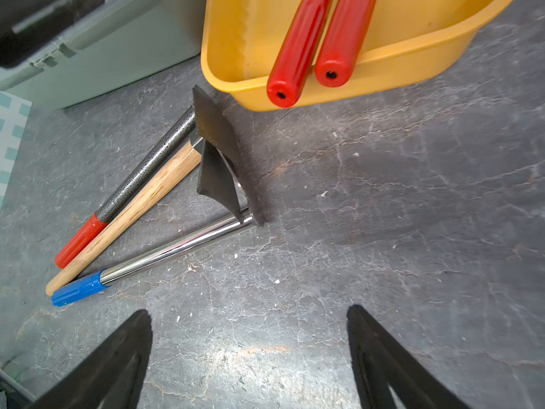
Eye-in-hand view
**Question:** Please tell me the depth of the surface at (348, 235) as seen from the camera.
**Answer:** 22.5 cm

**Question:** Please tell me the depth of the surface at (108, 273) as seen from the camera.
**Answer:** 28.5 cm

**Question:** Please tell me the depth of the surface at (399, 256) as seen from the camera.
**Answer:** 21.0 cm

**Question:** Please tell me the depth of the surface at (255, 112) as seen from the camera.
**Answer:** 28.3 cm

